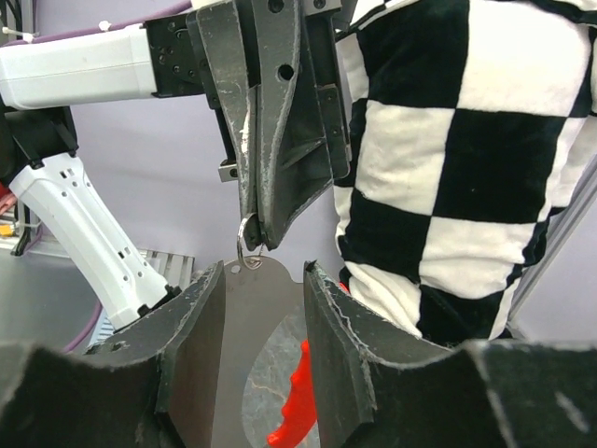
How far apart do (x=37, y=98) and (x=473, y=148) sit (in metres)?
0.49

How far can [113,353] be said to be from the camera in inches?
2.63

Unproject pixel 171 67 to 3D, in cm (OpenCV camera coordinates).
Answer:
(-9.7, -11.9, 29.9)

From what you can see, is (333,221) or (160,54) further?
(333,221)

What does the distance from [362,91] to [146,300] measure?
407 millimetres

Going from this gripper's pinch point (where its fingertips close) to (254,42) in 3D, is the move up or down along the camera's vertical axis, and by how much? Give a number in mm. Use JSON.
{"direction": "up", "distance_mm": 104}

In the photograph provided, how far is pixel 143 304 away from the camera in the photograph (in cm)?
42.3

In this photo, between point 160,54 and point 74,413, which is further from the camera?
point 160,54

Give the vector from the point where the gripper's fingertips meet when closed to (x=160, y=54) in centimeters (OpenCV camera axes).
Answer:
(-9.1, -14.5, 14.8)

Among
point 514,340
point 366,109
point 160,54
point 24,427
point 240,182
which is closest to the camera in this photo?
point 24,427

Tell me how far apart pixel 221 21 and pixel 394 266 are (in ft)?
1.68

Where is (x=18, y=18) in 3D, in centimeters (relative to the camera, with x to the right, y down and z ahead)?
(-39.4, -29.0, 53.6)

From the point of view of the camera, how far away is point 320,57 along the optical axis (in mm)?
211

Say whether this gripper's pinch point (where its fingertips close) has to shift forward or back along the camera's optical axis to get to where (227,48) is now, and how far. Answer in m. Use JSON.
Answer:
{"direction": "forward", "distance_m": 0.041}

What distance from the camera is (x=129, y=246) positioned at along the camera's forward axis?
435 mm

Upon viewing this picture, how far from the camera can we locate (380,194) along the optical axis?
602mm

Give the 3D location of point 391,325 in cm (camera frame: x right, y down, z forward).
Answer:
(2.0, 2.2, 9.0)

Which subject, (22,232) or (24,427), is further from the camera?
(22,232)

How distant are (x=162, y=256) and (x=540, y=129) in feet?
2.09

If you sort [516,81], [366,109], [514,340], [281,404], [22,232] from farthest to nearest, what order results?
[514,340], [22,232], [366,109], [281,404], [516,81]

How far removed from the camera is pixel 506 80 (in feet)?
1.61

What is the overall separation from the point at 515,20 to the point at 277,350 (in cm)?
54.2

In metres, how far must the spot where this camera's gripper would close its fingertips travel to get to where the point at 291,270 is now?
0.68

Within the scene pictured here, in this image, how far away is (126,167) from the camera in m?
0.68

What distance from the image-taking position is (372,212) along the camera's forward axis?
625 millimetres

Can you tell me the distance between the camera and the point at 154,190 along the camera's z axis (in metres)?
0.71

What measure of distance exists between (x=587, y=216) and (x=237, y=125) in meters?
0.87
